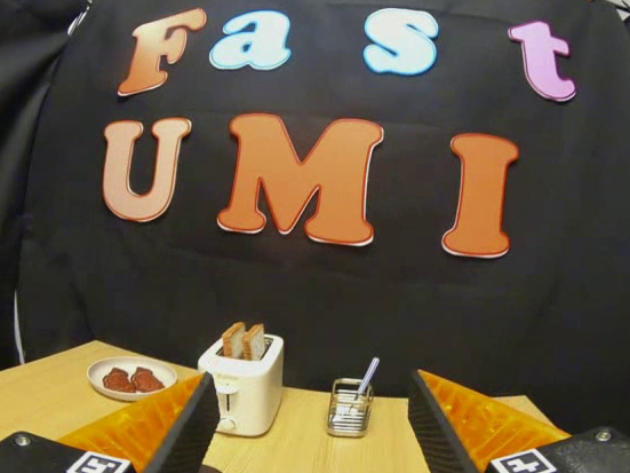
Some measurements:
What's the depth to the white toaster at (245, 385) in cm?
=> Around 50.1 cm.
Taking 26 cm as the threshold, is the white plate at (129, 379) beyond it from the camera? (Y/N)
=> Y.
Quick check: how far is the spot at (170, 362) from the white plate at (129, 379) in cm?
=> Around 18.2 cm.
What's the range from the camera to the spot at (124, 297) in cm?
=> Around 87.2 cm.
